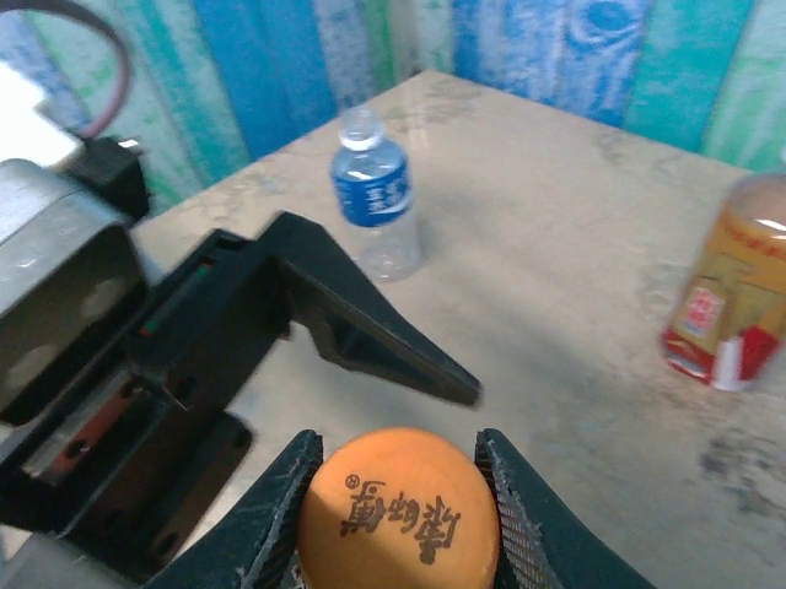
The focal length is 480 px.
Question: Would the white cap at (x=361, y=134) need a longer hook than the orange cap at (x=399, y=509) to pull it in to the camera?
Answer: yes

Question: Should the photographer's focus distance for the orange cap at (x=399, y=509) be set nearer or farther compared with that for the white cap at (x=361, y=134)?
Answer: nearer

